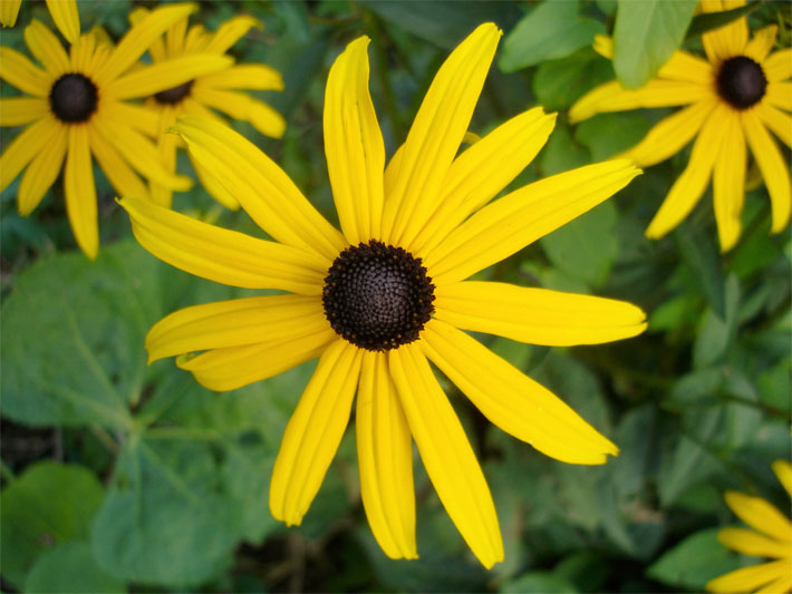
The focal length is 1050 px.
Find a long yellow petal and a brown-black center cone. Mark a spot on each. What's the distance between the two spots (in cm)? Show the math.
Long yellow petal: pixel (446, 454), depth ~ 16.0 cm
Brown-black center cone: pixel (377, 295), depth ~ 15.8 cm
Difference in the image plane ~ 2.6 cm
Depth difference = 16.0 - 15.8 = 0.2 cm
Distance = sqrt(difference in the image plane**2 + depth difference**2) = sqrt(2.6**2 + 0.2**2) = 2.6 cm
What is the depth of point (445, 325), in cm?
16.4
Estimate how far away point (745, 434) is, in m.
0.23
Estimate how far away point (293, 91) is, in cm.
23.2
